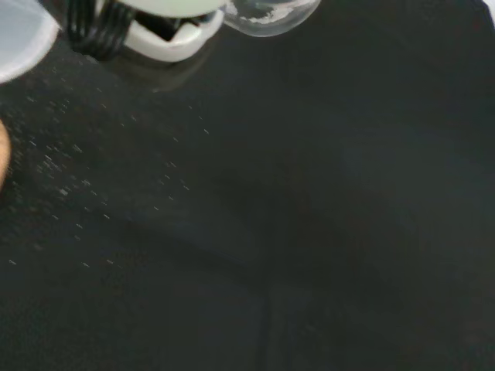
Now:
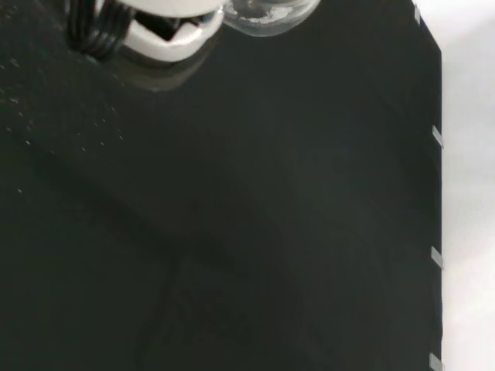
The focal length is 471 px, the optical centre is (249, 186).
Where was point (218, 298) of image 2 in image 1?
[320, 319]
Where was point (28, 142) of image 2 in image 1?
[105, 217]
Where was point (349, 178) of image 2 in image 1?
[425, 164]
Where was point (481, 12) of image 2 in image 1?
out of view
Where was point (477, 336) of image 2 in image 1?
out of view
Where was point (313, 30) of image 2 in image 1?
[345, 30]
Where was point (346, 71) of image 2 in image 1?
[392, 58]
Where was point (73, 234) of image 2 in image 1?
[165, 290]
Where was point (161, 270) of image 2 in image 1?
[255, 304]
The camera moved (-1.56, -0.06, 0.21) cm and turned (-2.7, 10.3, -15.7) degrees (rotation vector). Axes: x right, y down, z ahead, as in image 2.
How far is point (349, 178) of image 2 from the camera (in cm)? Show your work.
In image 1: (425, 164)
Lens distortion: small
With the camera's turn undone = (425, 164) rotated by (2.7, -10.3, 15.7) degrees = (337, 179)
Parallax in x = 337 - 349 = -12 px
Pixels from centre = 337 - 249 = 88 px
Depth = (focal length · move right - pixels from centre · move ahead) / parallax = (471 · (-1.56) - 88 · 0.21) / (-12) = (-734.76 - 18.48) / (-12) = -753.24 / (-12) = 62.8 cm
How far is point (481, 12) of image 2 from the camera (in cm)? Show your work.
In image 1: out of view, so can't triangulate
Depth ≈ 104.0 cm
